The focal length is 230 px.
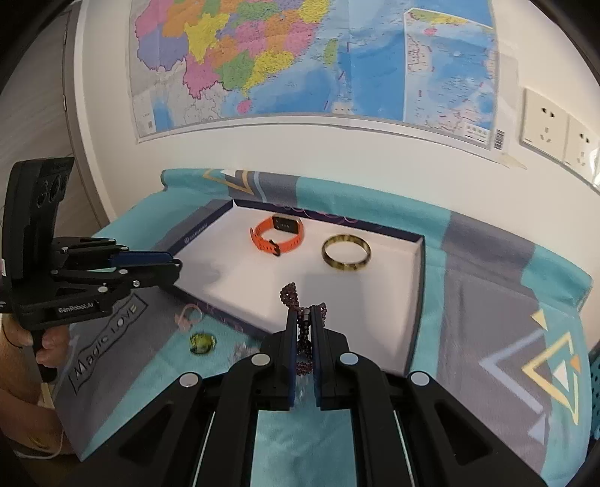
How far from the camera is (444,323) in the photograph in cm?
19.7

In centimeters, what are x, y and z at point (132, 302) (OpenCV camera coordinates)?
(-22.0, 5.8, 23.5)

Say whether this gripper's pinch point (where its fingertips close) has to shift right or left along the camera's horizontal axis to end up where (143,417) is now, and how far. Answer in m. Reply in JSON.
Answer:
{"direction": "left", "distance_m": 0.049}

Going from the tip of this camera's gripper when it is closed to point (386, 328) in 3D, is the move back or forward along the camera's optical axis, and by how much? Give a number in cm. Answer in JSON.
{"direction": "forward", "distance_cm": 7.3}

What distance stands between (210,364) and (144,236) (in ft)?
0.980

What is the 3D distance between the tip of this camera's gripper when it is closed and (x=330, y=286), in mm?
121

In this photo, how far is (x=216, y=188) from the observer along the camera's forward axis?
1.536 ft

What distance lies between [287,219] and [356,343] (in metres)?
0.186

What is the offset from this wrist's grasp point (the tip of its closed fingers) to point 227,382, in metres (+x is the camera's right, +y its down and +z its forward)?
(-0.026, 0.005, -0.063)

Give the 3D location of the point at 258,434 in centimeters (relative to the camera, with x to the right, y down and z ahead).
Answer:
(-3.3, 13.4, 13.5)

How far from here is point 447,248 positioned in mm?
303

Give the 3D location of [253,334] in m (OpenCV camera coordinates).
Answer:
(-0.043, 0.068, 0.193)

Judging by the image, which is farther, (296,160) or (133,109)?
(133,109)

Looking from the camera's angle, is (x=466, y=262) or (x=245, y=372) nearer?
(x=245, y=372)

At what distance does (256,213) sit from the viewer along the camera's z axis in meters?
0.350

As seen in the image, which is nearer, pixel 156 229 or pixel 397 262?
pixel 397 262

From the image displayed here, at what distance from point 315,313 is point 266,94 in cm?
37.2

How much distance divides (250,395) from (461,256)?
0.344 metres

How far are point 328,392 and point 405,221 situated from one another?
30.9 centimetres

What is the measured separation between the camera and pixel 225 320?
0.203 meters

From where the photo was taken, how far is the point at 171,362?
0.593 feet

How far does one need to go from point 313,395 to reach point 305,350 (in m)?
0.077

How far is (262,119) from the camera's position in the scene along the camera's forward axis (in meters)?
0.350

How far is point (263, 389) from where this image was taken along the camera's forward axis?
0.069m

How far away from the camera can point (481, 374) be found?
146 mm

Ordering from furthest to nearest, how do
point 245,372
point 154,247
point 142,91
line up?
1. point 142,91
2. point 154,247
3. point 245,372

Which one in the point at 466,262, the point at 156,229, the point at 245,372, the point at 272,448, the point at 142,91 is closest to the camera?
the point at 245,372
